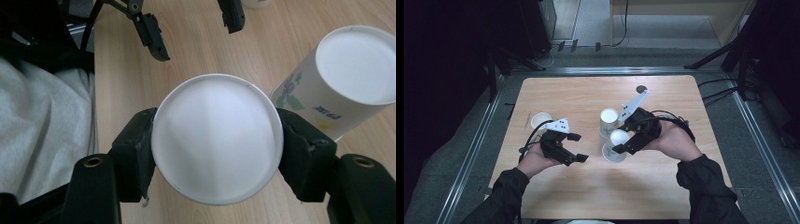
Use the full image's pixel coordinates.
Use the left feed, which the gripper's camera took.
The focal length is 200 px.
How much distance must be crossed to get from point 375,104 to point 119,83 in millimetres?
317

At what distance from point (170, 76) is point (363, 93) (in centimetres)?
25.6

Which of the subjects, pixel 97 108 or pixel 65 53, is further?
pixel 65 53

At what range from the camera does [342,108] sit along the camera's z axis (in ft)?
0.405

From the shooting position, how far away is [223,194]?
0.233 ft

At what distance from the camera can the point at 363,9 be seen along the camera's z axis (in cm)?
33.5

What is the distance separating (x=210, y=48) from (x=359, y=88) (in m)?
0.250

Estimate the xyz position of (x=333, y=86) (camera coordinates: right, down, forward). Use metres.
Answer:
(0.079, -0.014, 0.118)

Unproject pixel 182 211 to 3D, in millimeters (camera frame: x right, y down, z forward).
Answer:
(-19, 128, 260)

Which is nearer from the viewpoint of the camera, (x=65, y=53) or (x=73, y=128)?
(x=73, y=128)

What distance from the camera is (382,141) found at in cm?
26.5

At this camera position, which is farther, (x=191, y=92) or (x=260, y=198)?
(x=260, y=198)

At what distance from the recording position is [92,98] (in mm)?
336

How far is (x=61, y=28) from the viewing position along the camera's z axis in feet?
1.107

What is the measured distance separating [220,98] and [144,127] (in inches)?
1.18

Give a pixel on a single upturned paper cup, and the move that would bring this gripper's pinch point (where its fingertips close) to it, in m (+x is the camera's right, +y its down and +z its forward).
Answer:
(217,137), offset (-0.002, 0.003, -0.038)

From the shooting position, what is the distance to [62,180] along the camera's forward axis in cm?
25.4

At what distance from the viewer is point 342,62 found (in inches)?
4.84
